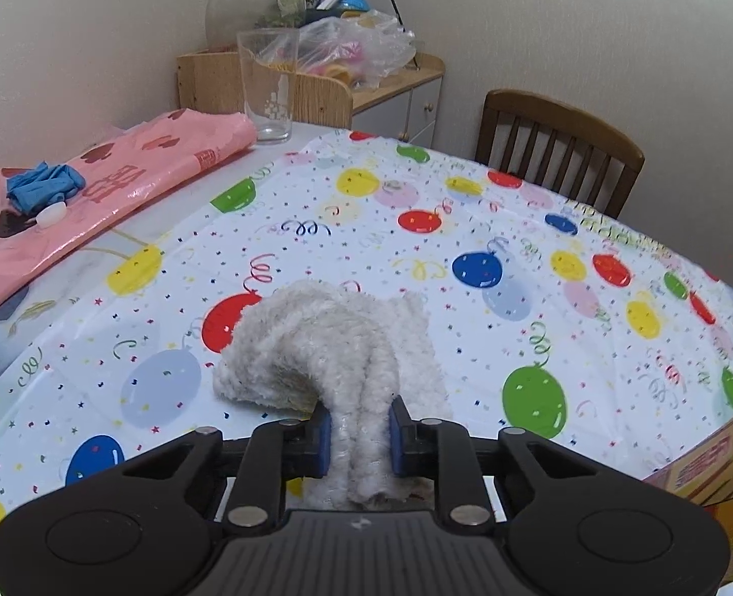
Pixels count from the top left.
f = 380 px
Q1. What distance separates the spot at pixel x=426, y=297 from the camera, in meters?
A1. 0.245 meters

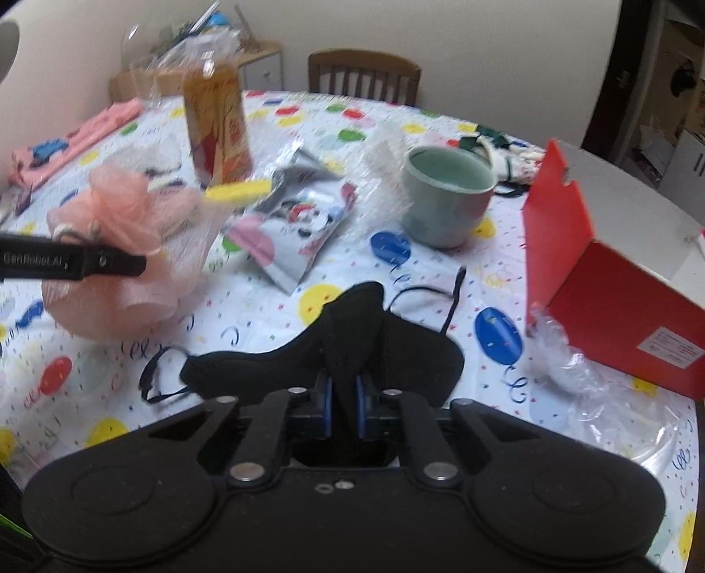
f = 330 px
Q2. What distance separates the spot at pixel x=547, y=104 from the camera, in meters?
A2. 0.888 meters

